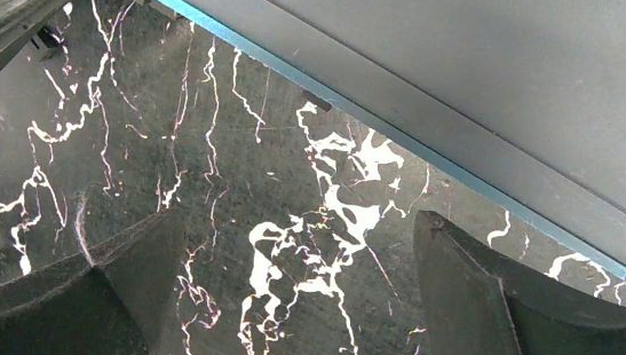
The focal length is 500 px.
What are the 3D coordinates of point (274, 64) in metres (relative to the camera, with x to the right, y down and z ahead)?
(-0.013, -0.039, 0.169)

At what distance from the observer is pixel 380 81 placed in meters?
0.159

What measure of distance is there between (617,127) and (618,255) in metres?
0.044

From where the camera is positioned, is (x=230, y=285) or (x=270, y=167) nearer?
(x=270, y=167)

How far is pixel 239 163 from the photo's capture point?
0.246 metres

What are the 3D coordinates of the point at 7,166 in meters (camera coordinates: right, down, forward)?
(-0.188, -0.007, 0.306)

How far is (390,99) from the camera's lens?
160 mm

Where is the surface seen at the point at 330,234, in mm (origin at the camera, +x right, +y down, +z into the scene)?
(9, 28, 247)

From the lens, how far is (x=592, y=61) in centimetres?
13.6

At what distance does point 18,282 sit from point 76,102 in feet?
0.640

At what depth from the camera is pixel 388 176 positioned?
222 millimetres

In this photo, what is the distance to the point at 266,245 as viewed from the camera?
264mm

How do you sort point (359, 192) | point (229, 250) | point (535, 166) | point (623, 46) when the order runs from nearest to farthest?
point (623, 46)
point (535, 166)
point (359, 192)
point (229, 250)

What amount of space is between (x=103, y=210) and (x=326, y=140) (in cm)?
15.1

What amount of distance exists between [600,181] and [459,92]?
0.167ft

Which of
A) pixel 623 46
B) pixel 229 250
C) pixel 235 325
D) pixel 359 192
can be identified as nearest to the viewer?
pixel 623 46

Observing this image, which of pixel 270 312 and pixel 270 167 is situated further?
pixel 270 312

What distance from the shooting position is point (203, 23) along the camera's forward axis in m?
0.171

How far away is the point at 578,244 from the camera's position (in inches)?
6.34

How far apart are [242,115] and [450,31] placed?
11.6 centimetres

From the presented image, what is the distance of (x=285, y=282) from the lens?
0.271 m

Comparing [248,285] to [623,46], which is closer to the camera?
[623,46]

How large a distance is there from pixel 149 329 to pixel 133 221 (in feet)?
0.587
